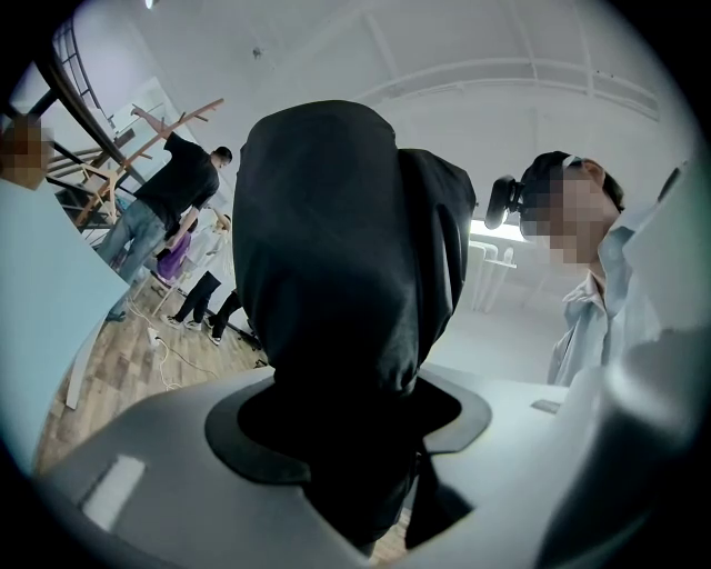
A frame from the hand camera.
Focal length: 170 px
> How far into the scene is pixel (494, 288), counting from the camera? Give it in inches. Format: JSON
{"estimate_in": 79}
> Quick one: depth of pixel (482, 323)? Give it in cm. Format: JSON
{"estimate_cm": 230}
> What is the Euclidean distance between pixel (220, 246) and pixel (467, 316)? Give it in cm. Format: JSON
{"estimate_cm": 414}
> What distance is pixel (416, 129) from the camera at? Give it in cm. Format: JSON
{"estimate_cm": 161}
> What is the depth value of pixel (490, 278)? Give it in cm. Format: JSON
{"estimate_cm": 195}
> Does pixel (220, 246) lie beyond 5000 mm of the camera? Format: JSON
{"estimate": false}
